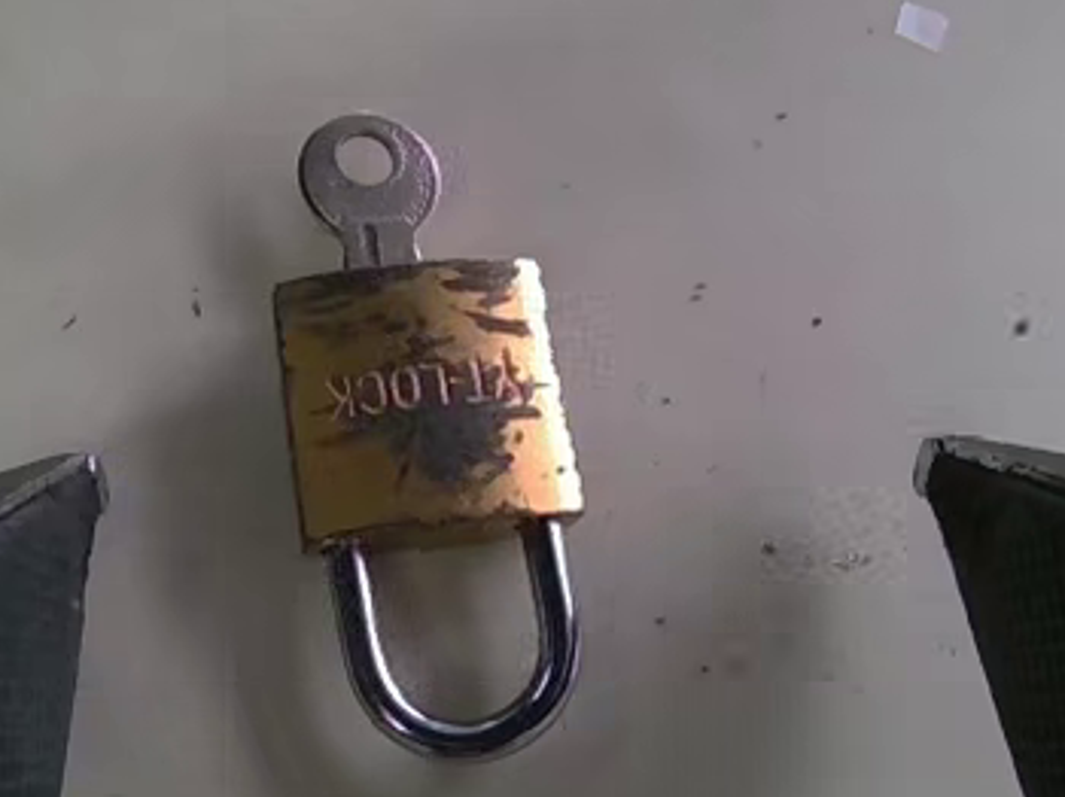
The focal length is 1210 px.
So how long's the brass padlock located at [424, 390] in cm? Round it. I'd put the brass padlock located at [424, 390] at 6 centimeters.
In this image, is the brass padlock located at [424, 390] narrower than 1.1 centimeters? No
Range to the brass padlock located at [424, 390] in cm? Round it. The brass padlock located at [424, 390] sits about 10 centimeters away.
